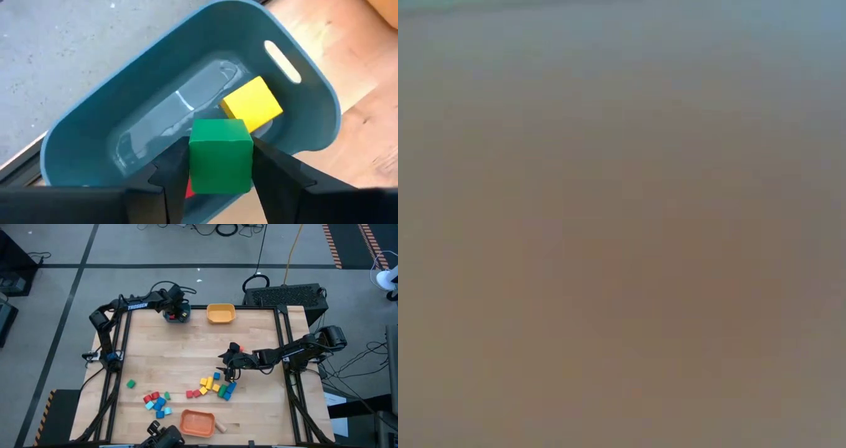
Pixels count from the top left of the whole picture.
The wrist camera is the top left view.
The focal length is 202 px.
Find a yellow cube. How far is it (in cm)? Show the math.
Position in the image: (252, 105)
Edge pixels: (239, 88), (263, 124)
Span in the image = √((263 - 239)² + (124 - 88)²) = 43 px
True span ≈ 2.9 cm
Distance from the camera = focal length × true span / span in the image = 202 × 2.9 / 43 = 13.6 cm
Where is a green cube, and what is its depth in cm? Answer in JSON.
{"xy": [221, 155], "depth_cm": 9.2}
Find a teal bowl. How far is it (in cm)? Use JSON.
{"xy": [87, 118], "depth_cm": 12.0}
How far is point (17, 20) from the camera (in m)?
0.17
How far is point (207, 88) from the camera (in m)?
0.16
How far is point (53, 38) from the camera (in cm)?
17.3
